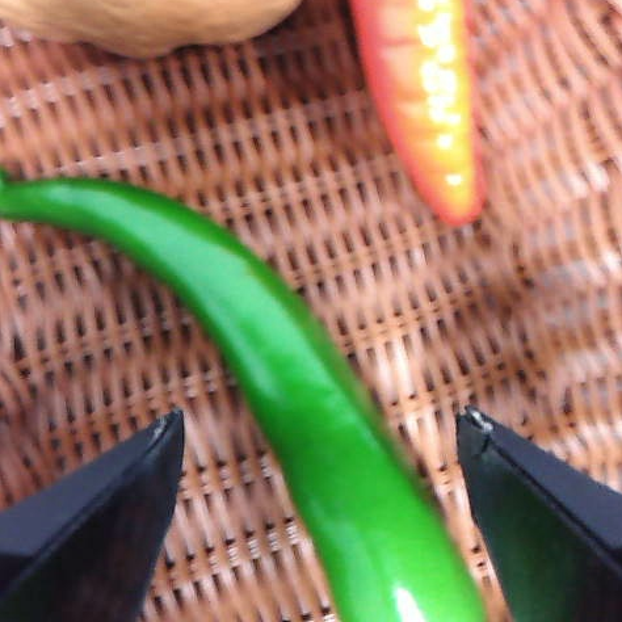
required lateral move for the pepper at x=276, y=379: left
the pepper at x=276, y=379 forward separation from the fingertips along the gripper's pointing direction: 0.016 m
